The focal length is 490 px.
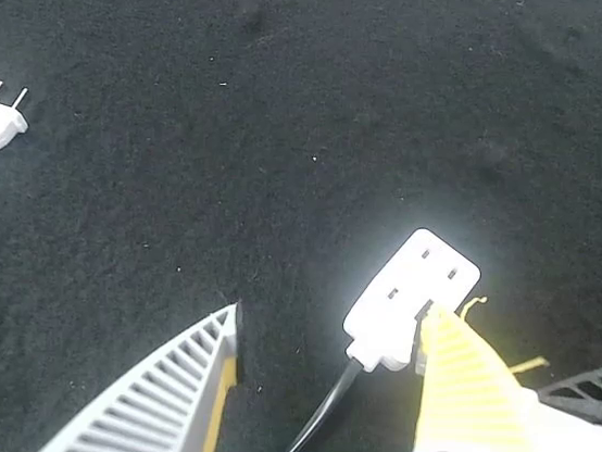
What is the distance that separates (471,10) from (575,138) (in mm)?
100

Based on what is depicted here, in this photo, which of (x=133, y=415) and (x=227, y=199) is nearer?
(x=133, y=415)

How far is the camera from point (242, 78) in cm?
25.2

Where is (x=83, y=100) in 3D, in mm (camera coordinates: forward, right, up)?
(234, -104, 60)

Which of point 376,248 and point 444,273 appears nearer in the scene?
point 444,273

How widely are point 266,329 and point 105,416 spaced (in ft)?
0.357

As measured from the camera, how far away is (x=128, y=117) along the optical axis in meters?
0.232

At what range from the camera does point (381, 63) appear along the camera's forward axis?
0.876ft

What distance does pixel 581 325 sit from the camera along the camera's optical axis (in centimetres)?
20.4

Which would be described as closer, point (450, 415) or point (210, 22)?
point (450, 415)

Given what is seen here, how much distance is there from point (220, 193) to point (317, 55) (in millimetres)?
101

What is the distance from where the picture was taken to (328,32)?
0.906 feet

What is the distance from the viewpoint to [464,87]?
26.5 centimetres

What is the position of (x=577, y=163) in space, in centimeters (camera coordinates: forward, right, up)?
(24.7, 13.5, 3.1)

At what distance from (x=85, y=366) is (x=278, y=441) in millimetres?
74

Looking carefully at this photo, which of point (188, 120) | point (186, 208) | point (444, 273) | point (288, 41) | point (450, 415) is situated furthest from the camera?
point (288, 41)

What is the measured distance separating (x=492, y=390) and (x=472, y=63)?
0.754ft

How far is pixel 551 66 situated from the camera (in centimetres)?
28.1

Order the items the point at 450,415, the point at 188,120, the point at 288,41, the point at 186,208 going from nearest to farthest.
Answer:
the point at 450,415
the point at 186,208
the point at 188,120
the point at 288,41

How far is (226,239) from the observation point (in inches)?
8.14

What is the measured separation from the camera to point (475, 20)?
29.3cm

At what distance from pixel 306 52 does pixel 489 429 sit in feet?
0.746

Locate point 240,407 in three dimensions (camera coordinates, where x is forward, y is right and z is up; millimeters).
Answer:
(176, -22, -65)
